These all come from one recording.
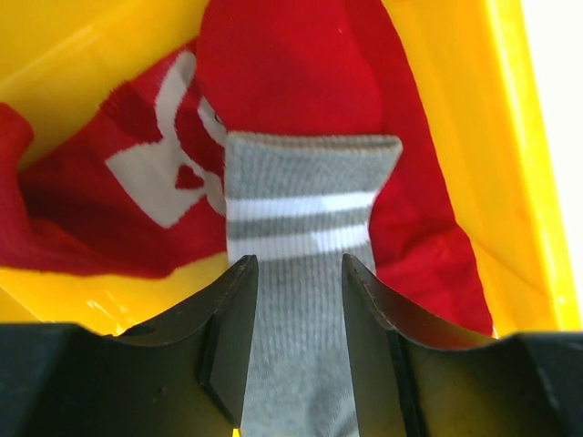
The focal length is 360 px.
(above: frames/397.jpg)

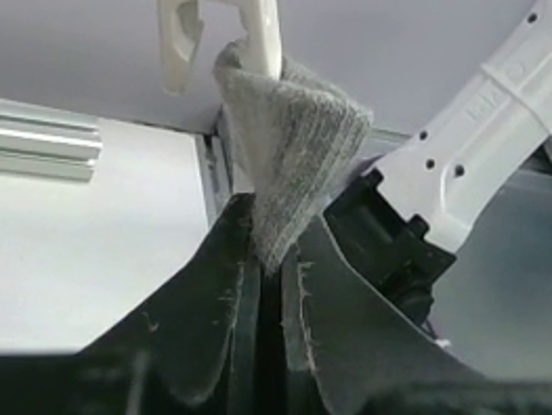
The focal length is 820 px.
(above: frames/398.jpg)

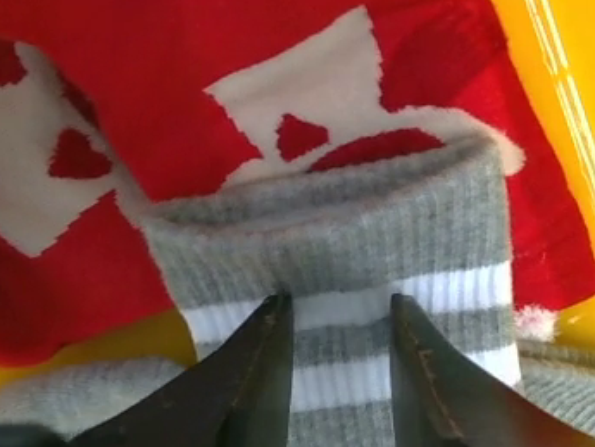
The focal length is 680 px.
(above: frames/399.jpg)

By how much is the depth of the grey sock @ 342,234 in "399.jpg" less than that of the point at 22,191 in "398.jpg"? 510mm
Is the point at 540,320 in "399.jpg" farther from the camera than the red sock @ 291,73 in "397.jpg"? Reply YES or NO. YES
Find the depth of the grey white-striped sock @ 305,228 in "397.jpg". 153mm
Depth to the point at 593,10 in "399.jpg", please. 121mm
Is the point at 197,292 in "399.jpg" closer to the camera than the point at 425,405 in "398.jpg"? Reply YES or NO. NO
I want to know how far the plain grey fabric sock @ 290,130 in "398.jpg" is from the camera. 127mm
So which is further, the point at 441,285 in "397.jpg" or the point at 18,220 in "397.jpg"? the point at 441,285 in "397.jpg"
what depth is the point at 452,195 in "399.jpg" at 130mm
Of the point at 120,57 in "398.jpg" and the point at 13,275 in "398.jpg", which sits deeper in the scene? the point at 120,57 in "398.jpg"
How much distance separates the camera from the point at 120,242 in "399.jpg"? 148mm
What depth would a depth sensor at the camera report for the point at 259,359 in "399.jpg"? 105mm
